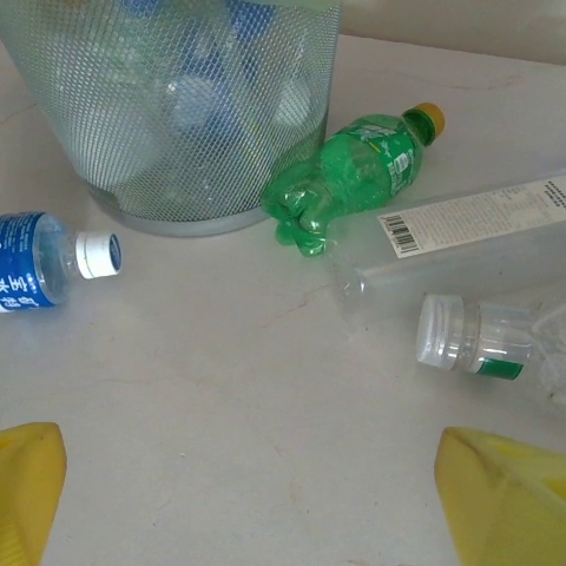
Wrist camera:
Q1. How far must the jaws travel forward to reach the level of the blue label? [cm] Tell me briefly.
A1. 18.2 centimetres more.

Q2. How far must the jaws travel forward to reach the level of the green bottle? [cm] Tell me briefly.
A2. 23.5 centimetres more.

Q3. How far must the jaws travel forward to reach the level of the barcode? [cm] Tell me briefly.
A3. 17.8 centimetres more.

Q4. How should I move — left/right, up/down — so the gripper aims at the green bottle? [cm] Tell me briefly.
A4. Adjust 6.8 centimetres right and 0.1 centimetres up.

